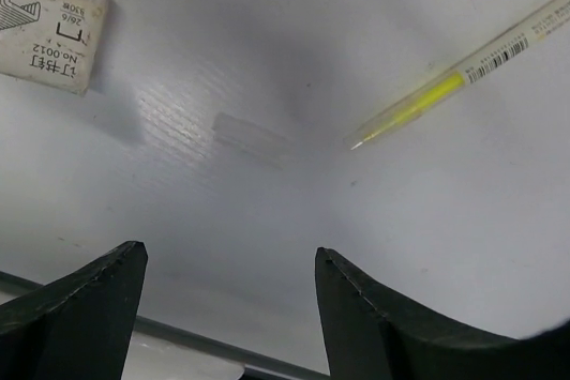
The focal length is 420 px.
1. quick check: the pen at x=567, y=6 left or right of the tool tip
right
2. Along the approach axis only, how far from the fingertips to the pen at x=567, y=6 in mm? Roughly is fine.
83
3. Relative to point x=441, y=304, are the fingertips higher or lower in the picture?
higher
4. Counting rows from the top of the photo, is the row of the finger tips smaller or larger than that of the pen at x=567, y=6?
larger
